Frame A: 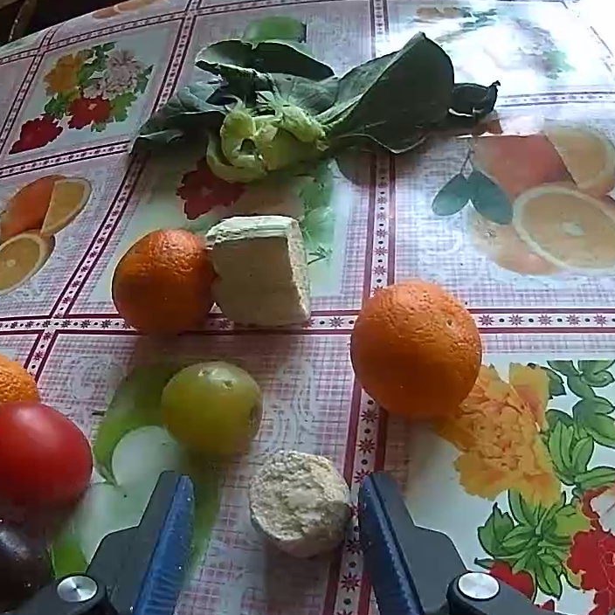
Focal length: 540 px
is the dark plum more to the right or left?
Left.

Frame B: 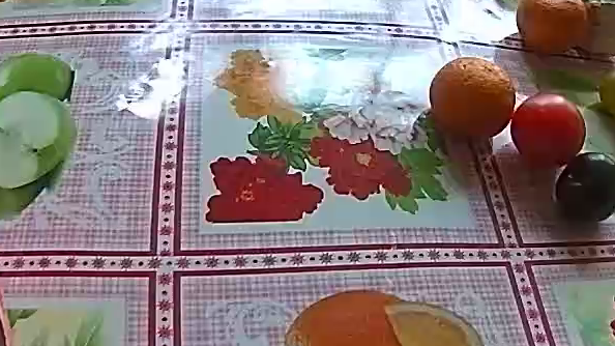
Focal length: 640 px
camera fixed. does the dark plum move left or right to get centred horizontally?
Left.

